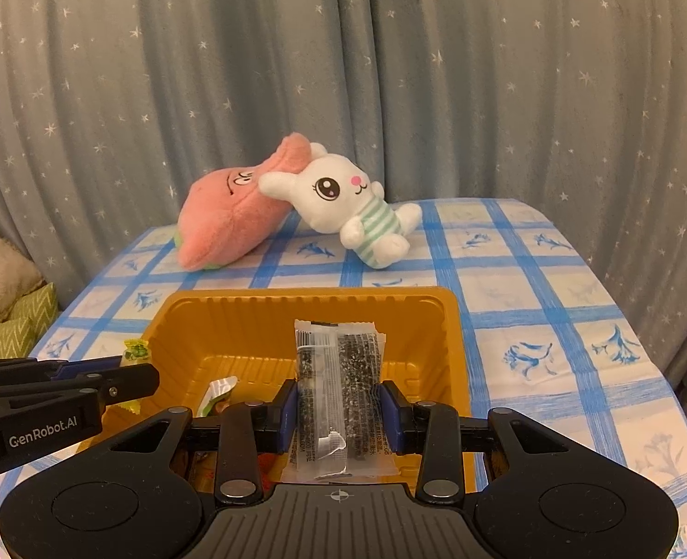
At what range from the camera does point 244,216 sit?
1.422 ft

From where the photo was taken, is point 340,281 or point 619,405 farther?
point 340,281

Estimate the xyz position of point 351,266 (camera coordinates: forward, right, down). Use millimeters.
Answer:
(450, 11, -17)

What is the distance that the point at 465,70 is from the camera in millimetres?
513

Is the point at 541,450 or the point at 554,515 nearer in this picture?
the point at 554,515

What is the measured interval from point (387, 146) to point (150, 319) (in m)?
0.490

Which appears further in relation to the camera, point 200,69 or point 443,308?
point 200,69

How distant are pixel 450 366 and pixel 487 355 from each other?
107 millimetres

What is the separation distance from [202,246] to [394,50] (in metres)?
0.456

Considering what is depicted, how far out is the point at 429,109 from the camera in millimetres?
531

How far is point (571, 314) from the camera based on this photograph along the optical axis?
322mm

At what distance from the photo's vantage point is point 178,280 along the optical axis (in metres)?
0.478

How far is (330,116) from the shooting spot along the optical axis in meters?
0.539

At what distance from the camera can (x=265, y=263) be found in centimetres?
48.3

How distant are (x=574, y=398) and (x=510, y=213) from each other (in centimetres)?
37.9

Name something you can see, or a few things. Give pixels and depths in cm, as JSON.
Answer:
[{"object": "dark snack bar", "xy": [340, 393], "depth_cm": 13.2}, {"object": "orange tray", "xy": [303, 309], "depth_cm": 29.4}]

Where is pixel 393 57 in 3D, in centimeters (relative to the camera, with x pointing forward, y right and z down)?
(51.1, 8.8, -38.8)

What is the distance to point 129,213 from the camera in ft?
2.381
